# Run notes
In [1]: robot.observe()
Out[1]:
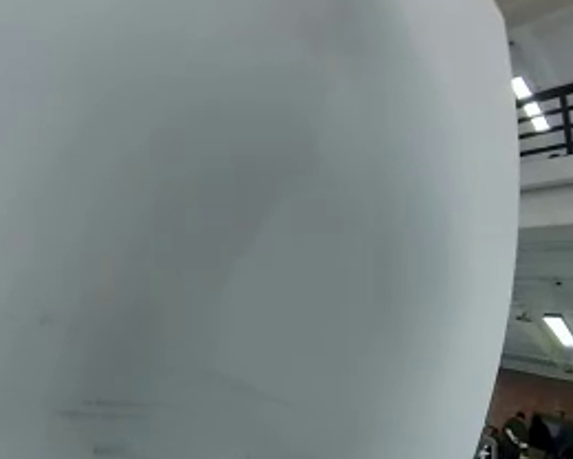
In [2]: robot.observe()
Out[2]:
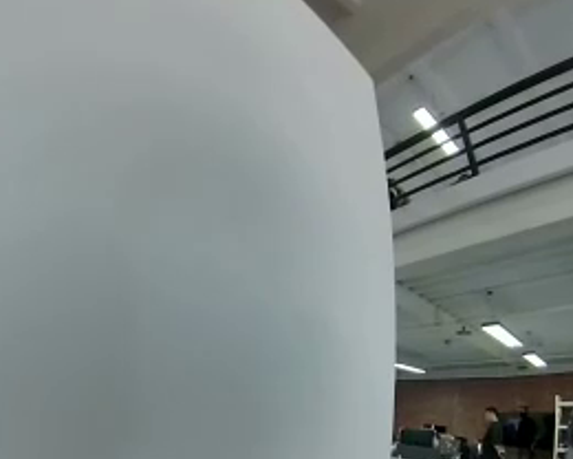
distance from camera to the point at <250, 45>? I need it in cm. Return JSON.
{"answer_cm": 68.4}
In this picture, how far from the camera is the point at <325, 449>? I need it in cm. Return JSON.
{"answer_cm": 43.4}
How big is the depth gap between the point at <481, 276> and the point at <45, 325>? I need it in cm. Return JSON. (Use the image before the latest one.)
{"answer_cm": 35.4}
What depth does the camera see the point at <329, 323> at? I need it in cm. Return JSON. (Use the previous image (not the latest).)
{"answer_cm": 31.4}
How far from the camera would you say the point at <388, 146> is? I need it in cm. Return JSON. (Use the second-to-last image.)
{"answer_cm": 42.3}
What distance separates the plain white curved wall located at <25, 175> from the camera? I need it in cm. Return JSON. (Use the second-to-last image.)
{"answer_cm": 19.0}
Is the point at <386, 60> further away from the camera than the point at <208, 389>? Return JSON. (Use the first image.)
{"answer": true}
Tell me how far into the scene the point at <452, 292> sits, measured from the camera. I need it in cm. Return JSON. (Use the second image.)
{"answer_cm": 386.6}
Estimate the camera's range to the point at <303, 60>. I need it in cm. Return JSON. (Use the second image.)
{"answer_cm": 80.5}
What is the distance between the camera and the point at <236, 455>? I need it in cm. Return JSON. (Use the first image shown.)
{"answer_cm": 23.3}
